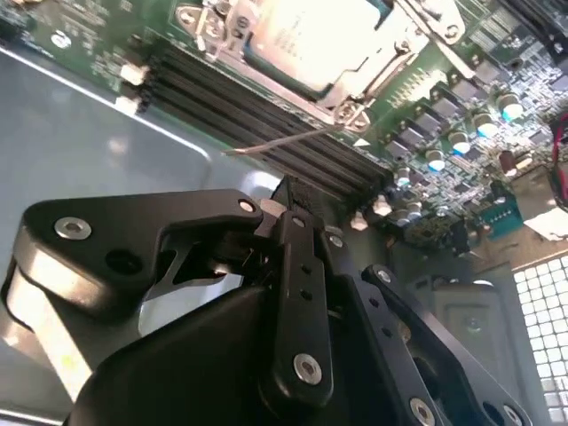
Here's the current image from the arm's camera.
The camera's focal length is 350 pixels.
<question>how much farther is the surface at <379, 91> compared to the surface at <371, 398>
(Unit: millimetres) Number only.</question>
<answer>92</answer>
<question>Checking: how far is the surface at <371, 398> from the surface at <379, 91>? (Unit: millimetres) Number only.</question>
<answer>132</answer>
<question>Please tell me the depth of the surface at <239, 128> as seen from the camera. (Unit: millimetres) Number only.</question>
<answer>193</answer>
